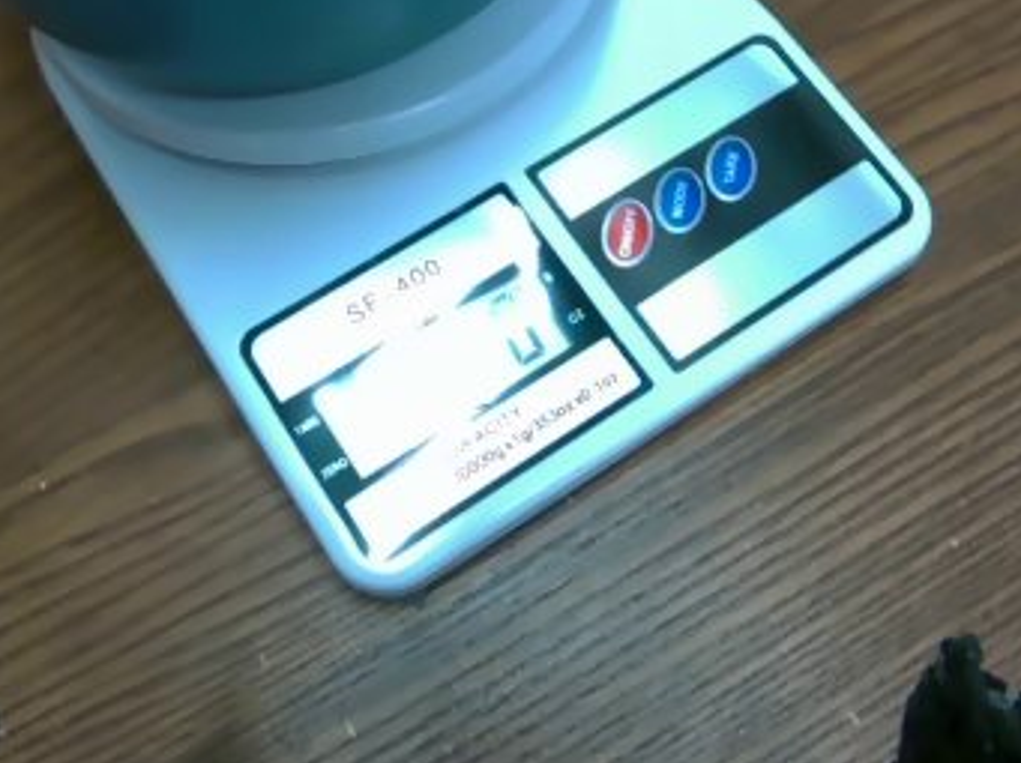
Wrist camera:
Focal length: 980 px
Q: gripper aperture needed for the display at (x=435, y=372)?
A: 2.6 inches
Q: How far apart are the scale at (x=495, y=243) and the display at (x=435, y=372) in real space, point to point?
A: 1.2 inches
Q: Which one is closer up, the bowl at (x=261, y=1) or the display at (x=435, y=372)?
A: The bowl
